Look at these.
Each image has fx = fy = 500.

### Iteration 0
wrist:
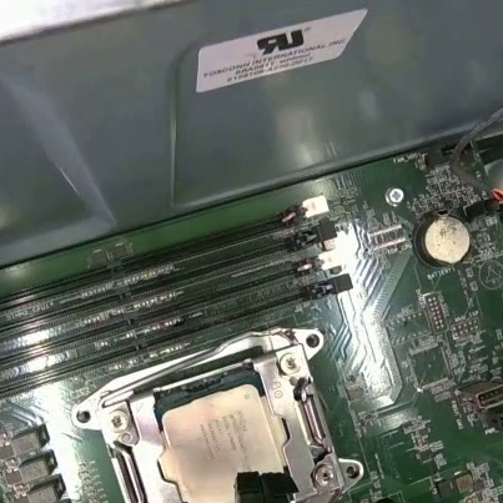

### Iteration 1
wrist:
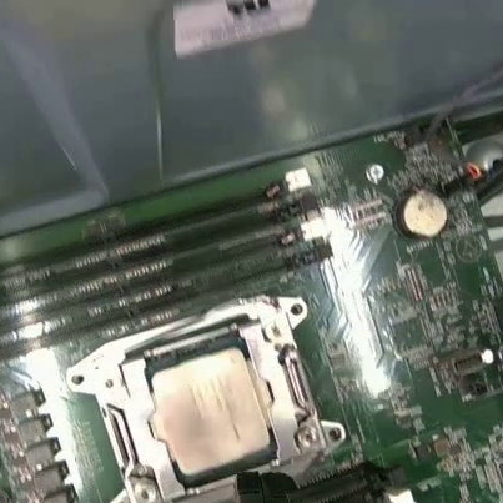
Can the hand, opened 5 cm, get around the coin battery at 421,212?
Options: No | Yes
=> Yes
